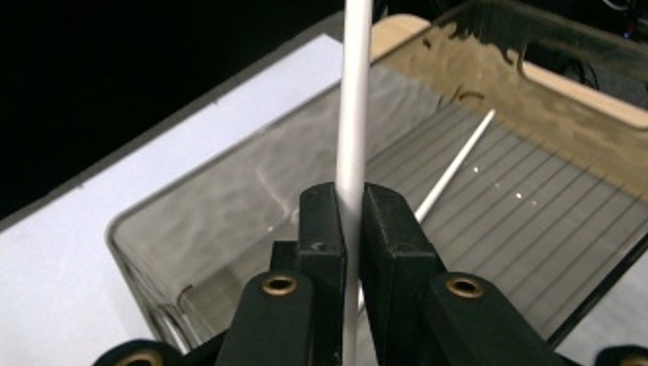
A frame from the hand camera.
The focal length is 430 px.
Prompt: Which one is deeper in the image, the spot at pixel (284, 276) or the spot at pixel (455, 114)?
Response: spot at pixel (455, 114)

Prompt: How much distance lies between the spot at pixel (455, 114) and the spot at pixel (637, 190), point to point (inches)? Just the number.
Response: 4.6

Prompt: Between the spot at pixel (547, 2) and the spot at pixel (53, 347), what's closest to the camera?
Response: spot at pixel (53, 347)

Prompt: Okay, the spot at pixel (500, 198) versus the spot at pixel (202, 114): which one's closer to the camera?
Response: spot at pixel (500, 198)

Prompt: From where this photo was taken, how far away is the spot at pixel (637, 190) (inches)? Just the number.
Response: 9.8

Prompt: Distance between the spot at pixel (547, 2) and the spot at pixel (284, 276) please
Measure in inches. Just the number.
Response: 50.7

